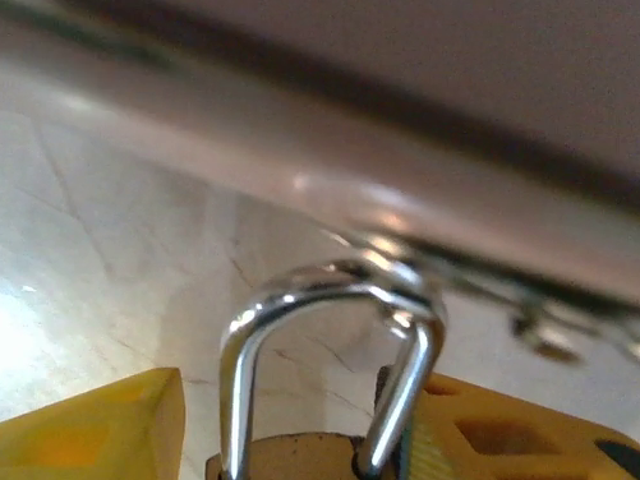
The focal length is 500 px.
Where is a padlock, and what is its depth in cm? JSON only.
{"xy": [311, 471], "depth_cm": 7.6}
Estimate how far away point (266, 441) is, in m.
0.08
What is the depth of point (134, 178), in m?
0.10
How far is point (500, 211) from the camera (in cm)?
9.7
